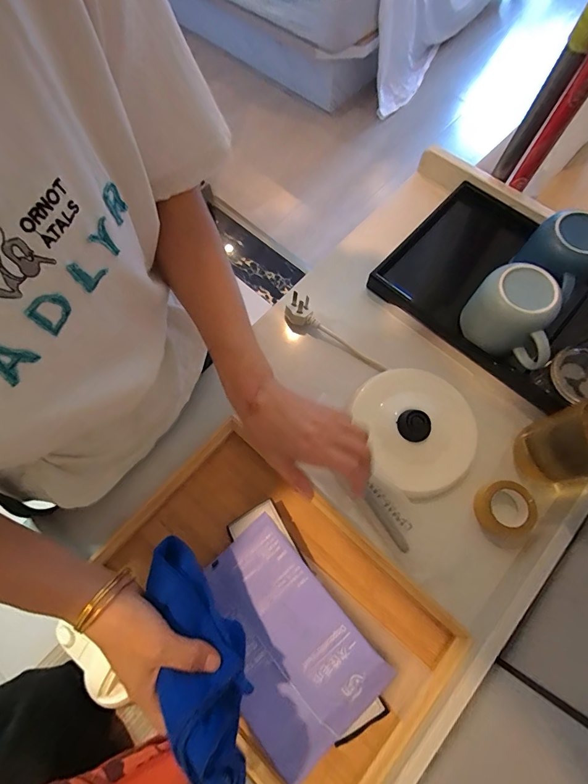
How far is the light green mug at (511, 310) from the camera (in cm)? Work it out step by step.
Endpoints: (534, 265), (495, 356)
Real size: about 11.5 cm
Apparent size = sqrt((534 - 495)^2 + (356 - 265)^2) = 99 px
Focal length: about 380 px
Distance from the camera = focal length * real size / apparent size = 380 * 11.5 / 99 = 44.1 cm
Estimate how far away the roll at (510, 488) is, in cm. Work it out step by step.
Endpoints: (473, 510), (537, 510)
Real size: about 6.9 cm
Apparent size = 537 - 473 = 64 px
Distance from the camera = focal length * real size / apparent size = 380 * 6.9 / 64 = 41.0 cm
